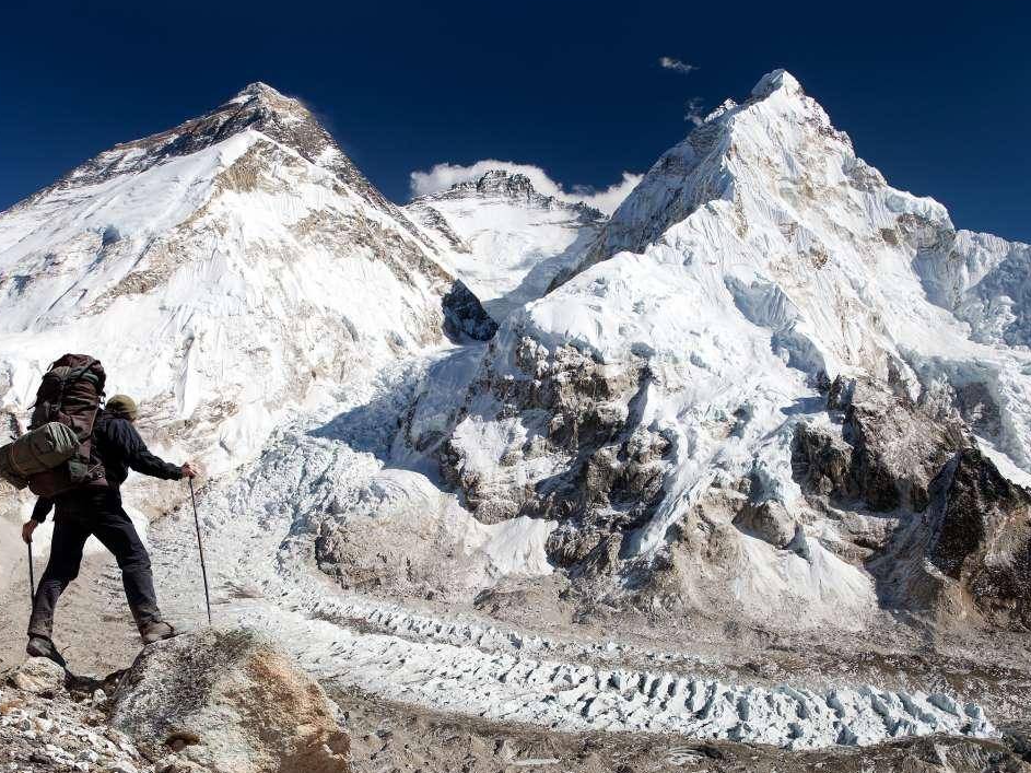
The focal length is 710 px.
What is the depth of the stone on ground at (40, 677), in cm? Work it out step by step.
Edge pixels: (7, 675), (65, 685)
Actual size ≈ 39.6 cm
Apparent size = sqrt((65 - 7)^2 + (685 - 675)^2) = 59 px
Distance = focal length * actual size / apparent size = 710 * 39.6 / 59 = 476.5 cm
